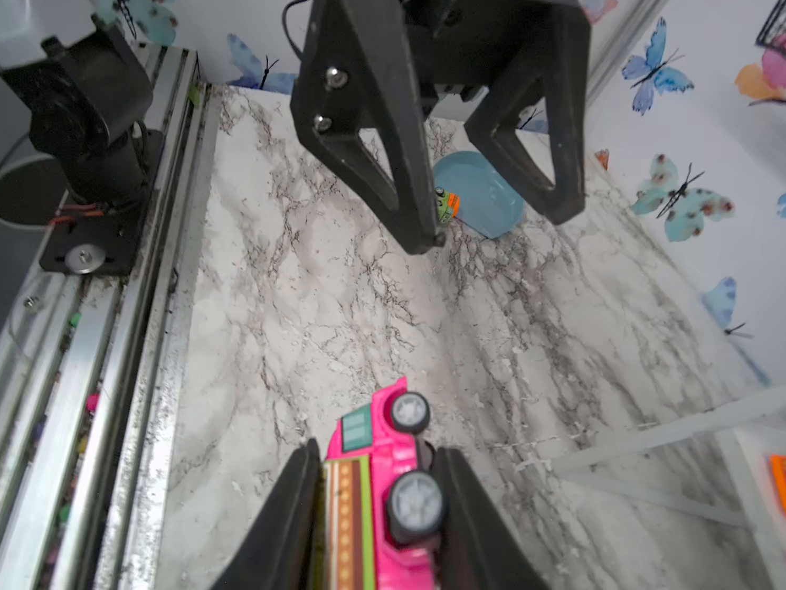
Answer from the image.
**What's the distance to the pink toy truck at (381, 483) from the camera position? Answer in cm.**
8.2 cm

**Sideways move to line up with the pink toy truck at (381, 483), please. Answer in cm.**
0.2 cm to the right

